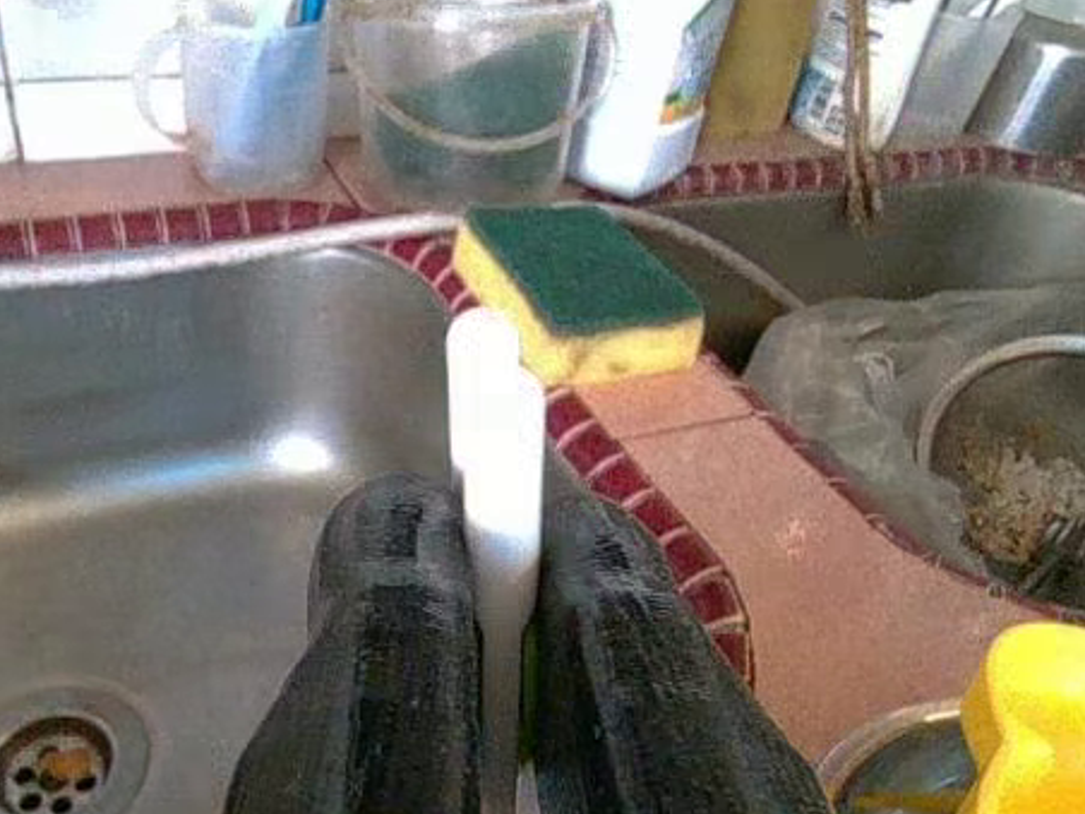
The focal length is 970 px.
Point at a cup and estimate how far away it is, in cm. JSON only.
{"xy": [255, 80], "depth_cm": 43.3}
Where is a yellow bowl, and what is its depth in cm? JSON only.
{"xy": [1052, 680], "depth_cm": 20.6}
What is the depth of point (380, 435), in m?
0.504
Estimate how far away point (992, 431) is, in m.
0.588
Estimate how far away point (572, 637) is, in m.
0.073
